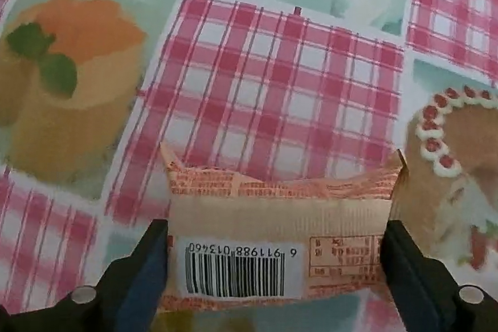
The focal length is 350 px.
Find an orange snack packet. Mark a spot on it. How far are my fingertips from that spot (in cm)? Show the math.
Where the fingertips would meet: pixel (273, 225), depth ≈ 13.1 cm
Orange snack packet: pixel (245, 241), depth ≈ 10.1 cm
Ahead = object depth − fingertip depth = 10.1 − 13.1 = -3.0 cm
Right of the fingertips ≈ -0.8 cm
Down from the fingertips ≈ -0.3 cm
Distance = √(ahead² + right² + down²) = √((-3.0)² + (-0.8)² + (-0.3)²) = 3.1 cm
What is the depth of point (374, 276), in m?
0.100
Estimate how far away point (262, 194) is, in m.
0.105
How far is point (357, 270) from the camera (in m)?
0.099
